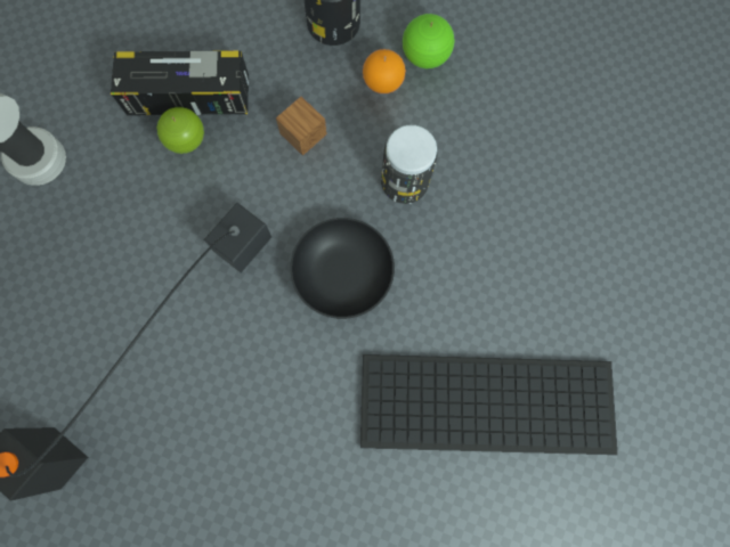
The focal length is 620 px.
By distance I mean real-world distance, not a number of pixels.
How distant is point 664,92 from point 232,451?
875 mm

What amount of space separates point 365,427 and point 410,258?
0.258 meters

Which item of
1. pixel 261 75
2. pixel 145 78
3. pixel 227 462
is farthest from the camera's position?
pixel 261 75

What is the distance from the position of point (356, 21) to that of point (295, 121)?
20.2 centimetres

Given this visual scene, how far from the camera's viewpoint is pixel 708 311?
0.919 meters

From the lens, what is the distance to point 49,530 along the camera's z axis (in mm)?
835

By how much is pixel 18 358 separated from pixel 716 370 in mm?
1011

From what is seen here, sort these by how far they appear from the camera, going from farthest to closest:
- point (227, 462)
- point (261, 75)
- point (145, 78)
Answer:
point (261, 75)
point (145, 78)
point (227, 462)

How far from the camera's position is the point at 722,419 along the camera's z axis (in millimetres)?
882

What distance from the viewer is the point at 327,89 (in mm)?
995

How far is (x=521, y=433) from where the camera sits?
860 millimetres

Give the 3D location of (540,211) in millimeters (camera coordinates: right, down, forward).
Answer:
(270, -96, 952)

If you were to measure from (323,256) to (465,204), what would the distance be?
0.770 feet

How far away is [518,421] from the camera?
861 mm

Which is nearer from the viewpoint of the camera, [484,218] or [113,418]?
[113,418]

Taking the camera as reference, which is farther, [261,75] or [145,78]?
[261,75]

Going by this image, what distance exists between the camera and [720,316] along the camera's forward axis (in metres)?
0.917

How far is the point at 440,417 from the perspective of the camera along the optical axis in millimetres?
861

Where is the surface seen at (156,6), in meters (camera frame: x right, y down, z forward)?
(-0.346, -0.445, 1.026)

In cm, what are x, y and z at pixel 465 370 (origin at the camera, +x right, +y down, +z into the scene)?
(14.3, 13.8, 87.6)

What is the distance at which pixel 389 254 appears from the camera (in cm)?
89.5

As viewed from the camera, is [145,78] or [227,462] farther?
[145,78]

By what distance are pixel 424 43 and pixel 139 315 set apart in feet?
1.935
